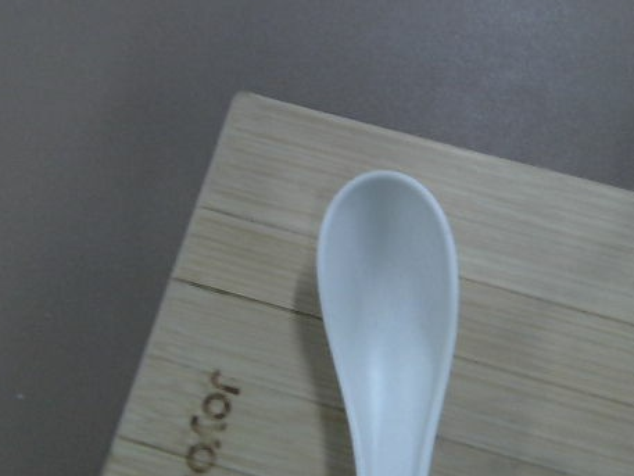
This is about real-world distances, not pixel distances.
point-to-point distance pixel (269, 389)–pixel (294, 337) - 1.5 centimetres.
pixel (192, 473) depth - 16.8 centimetres.
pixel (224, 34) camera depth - 22.7 centimetres.
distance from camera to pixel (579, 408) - 17.3 centimetres.
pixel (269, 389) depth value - 17.4 centimetres.
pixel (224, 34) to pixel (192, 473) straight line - 14.5 centimetres.
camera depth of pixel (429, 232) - 17.5 centimetres.
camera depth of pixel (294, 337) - 17.9 centimetres.
